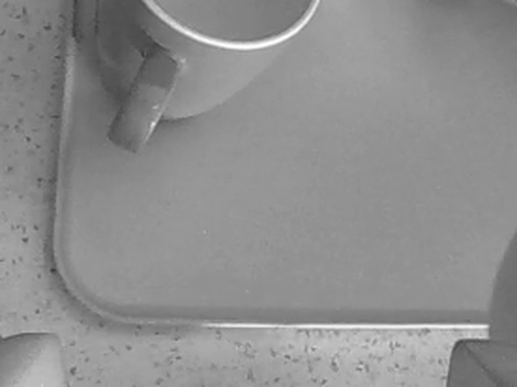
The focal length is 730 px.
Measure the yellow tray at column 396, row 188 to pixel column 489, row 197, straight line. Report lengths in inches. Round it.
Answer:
2 inches
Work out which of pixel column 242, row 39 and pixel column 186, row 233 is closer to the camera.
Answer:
pixel column 242, row 39
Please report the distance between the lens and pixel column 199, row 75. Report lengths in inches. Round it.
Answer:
11 inches
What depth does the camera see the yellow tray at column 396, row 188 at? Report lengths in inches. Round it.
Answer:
15 inches
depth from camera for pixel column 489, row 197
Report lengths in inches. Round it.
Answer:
16 inches
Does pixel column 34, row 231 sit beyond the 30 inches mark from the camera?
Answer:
no
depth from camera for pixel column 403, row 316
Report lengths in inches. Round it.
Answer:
14 inches
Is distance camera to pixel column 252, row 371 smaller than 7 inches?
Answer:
no
